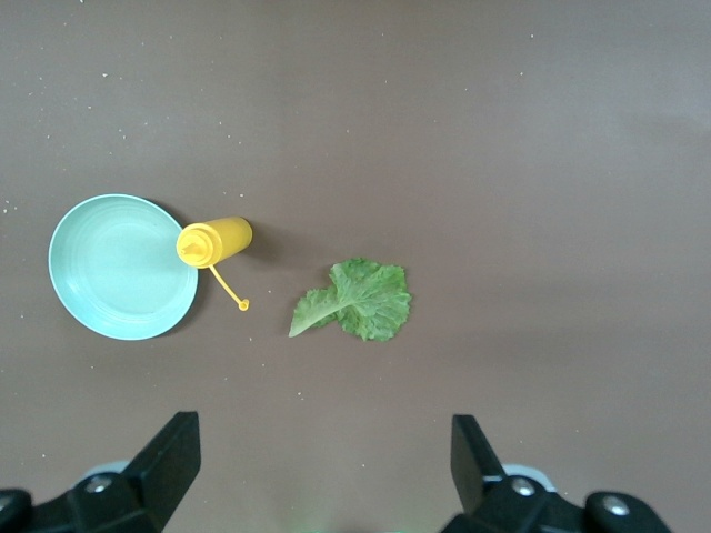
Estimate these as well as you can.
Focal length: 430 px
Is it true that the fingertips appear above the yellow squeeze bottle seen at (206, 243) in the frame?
nope
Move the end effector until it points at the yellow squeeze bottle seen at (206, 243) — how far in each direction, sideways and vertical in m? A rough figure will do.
left by 0.14 metres; up by 0.05 metres
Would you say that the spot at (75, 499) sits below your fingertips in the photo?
yep
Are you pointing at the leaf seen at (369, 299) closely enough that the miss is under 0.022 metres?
nope
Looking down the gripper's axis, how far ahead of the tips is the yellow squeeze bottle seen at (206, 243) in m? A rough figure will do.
0.28 metres
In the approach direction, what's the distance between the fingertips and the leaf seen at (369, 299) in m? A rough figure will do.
0.42 metres
